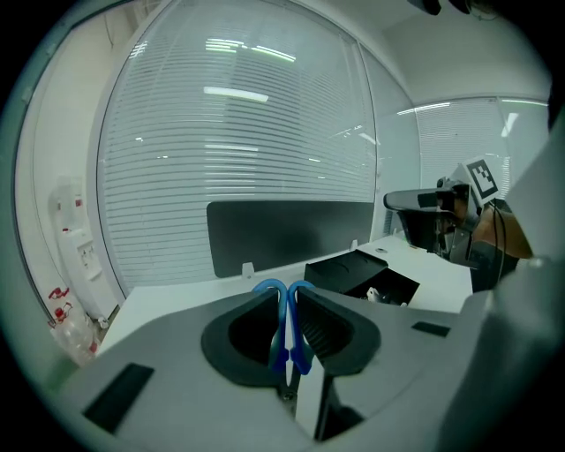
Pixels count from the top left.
Find the distance between the dark screen panel at (283,230) and the camera. Answer: It's 17.6 inches away.
For my lab report, what is the width of the dark screen panel at (283,230)? Answer: Just about 9.3 inches.
i need the depth for the black box at (353,272) Answer: Estimated at 13.5 inches.
